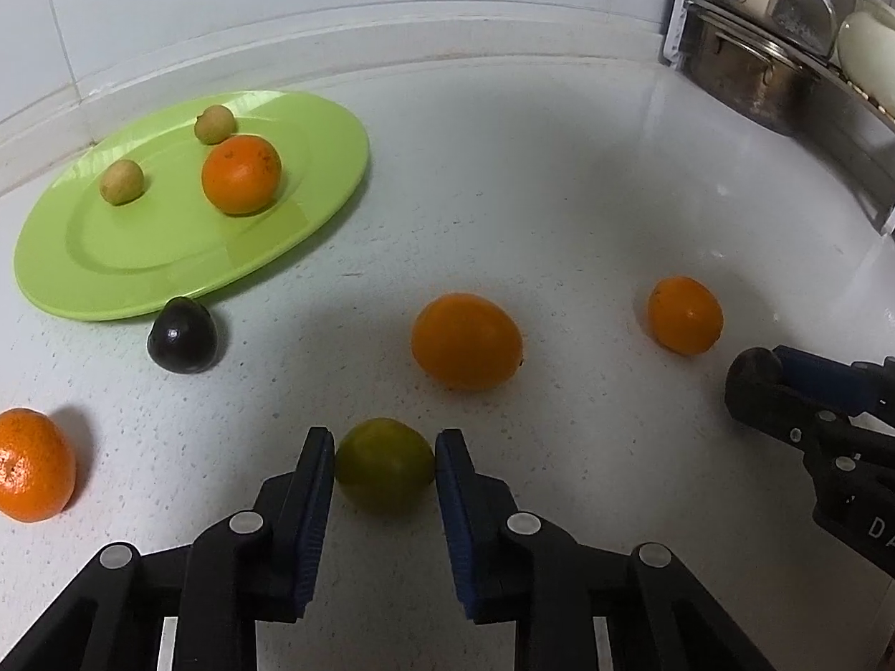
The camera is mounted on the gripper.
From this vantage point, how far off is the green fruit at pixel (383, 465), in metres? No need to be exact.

0.11 metres

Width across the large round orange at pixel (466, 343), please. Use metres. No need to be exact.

0.04 metres

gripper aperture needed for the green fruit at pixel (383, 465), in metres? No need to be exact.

0.03 metres

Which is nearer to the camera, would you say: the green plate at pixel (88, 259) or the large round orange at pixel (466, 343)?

the large round orange

